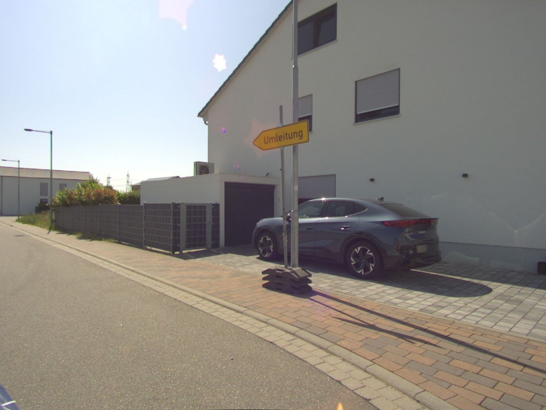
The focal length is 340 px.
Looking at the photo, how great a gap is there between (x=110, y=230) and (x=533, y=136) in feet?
46.2

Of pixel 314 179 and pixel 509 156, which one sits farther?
pixel 314 179

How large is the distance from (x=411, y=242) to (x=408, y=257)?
27 cm

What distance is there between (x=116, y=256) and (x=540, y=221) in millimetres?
10583

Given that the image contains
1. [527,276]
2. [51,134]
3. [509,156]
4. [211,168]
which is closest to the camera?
[527,276]

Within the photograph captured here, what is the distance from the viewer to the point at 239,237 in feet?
38.7

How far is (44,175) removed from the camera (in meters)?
56.8

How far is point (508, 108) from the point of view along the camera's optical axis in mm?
8259

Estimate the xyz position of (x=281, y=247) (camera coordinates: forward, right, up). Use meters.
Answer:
(8.31, 0.19, -1.00)

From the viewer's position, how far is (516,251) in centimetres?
814

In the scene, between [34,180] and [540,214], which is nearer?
[540,214]

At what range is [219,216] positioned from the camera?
10.9m

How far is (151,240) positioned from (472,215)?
30.0 feet

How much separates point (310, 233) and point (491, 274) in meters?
3.85

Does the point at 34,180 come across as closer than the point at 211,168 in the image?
No

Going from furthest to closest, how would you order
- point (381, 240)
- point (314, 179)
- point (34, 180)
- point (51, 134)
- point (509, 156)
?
point (34, 180) → point (51, 134) → point (314, 179) → point (509, 156) → point (381, 240)

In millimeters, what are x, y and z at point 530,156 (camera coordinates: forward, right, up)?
(7986, 5714, 1040)

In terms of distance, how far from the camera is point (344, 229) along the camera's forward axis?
7027mm

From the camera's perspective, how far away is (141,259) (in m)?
8.84

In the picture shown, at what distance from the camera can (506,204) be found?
827cm

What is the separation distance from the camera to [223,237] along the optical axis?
1105 cm

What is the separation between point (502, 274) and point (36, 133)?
25.6 m

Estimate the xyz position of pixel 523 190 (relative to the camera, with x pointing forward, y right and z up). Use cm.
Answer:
(807, 563, 31)
